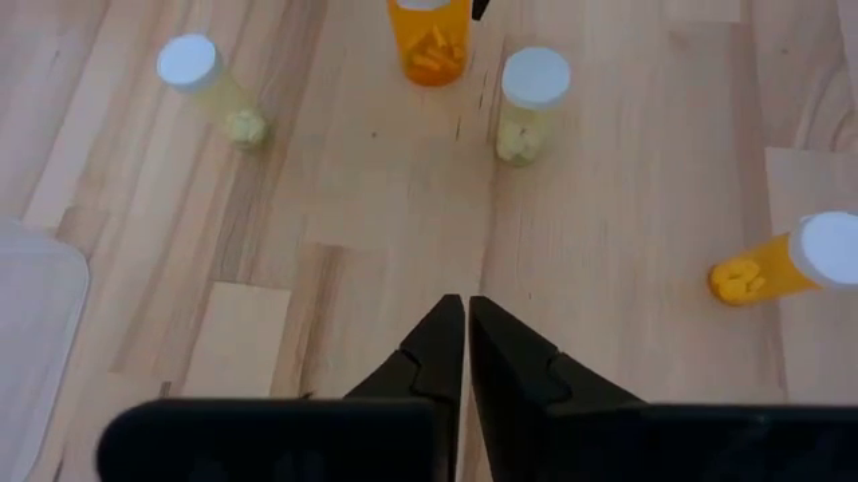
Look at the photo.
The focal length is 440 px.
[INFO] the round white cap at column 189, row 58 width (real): 0.026 metres
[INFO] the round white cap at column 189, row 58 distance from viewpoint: 0.186 metres
